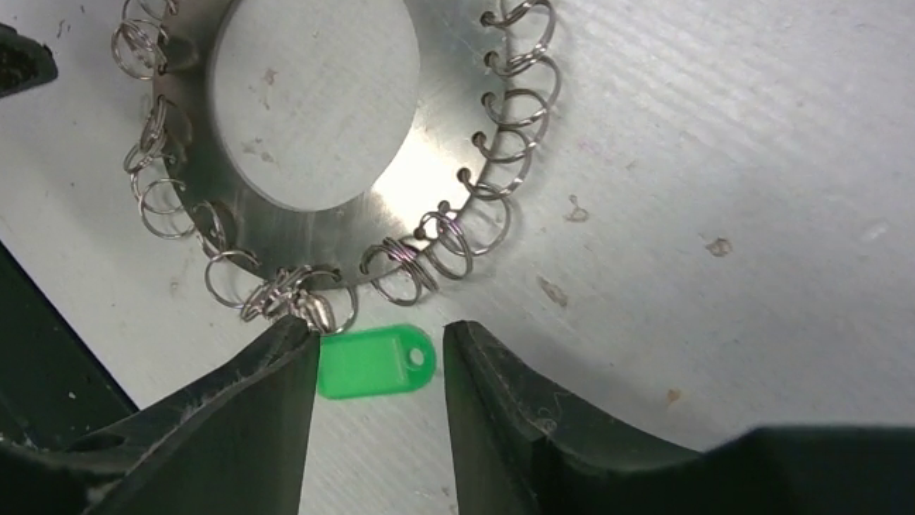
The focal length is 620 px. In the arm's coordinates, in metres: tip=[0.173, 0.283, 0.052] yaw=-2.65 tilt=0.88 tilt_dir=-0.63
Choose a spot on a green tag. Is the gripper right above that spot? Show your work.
Green tag: at (375, 361)
Spot straight below the gripper: (452, 298)
Offset right in the picture ≈ -0.026 m
Offset up in the picture ≈ -0.023 m
Picture right, in the arm's axes = (cos(yaw), sin(yaw)) = (cos(-2.65), sin(-2.65)) = (-0.882, -0.472)
Picture up, in the arm's axes = (-sin(yaw), cos(yaw)) = (0.472, -0.882)
Move = offset right × picture right + offset up × picture up = -0.026 × (-0.882, -0.472) + (-0.023) × (0.472, -0.882) = (0.012, 0.033) m
Target = tip + move = (0.173, 0.283) + (0.012, 0.033) = (0.185, 0.316) m
Length of the move = √(0.012² + 0.033²) = 0.035 m
Lined up (within 0.02 m)? 0.035 ≥ 0.02, so no
